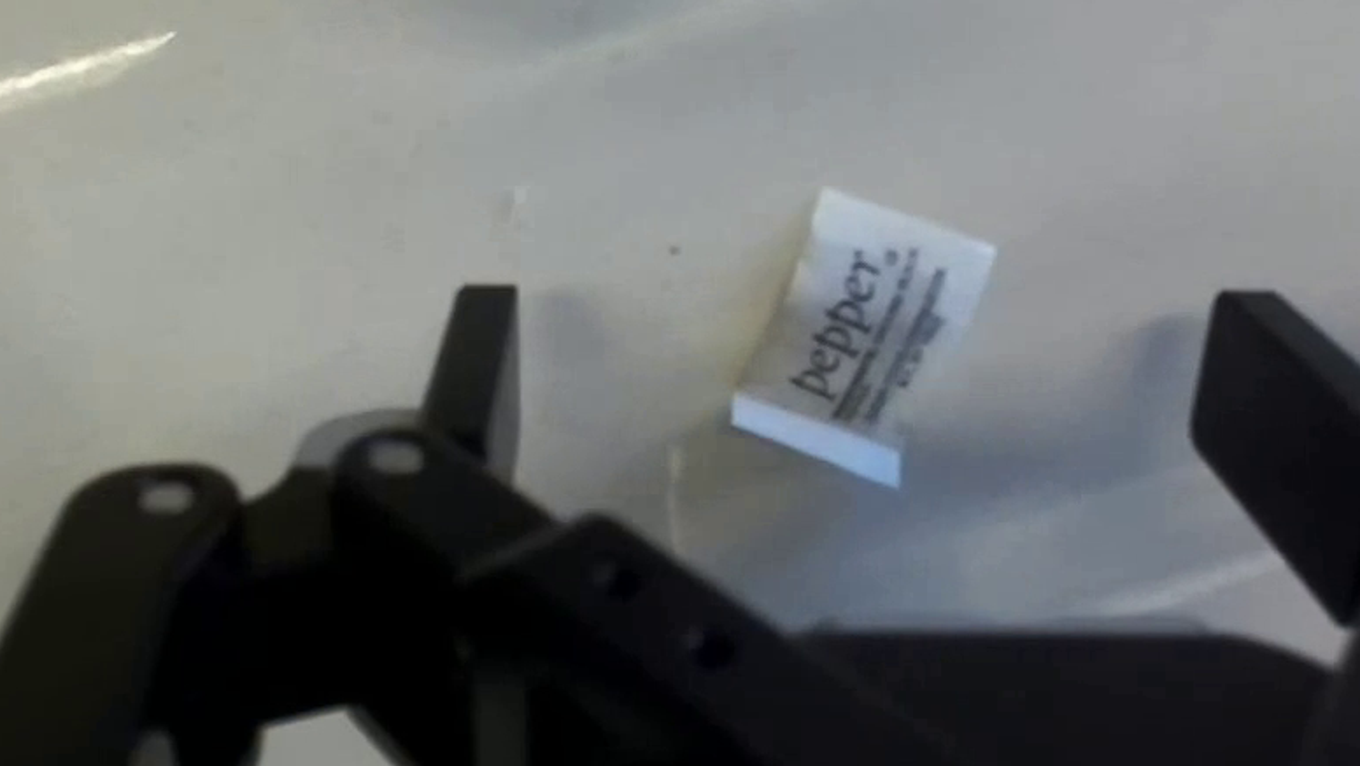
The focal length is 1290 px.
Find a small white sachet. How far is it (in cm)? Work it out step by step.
Location: (889, 281)
Opposite edges: (810, 455), (912, 218)
Span in pixels = √((912 − 810)² + (455 − 218)²) = 258 px
Real span ≈ 3.6 cm
Depth = focal length × real span / span in pixels = 1290 × 3.6 / 258 = 18.0 cm
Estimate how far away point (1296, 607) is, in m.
0.192
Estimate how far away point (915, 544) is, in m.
0.186
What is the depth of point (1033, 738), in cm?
8.5
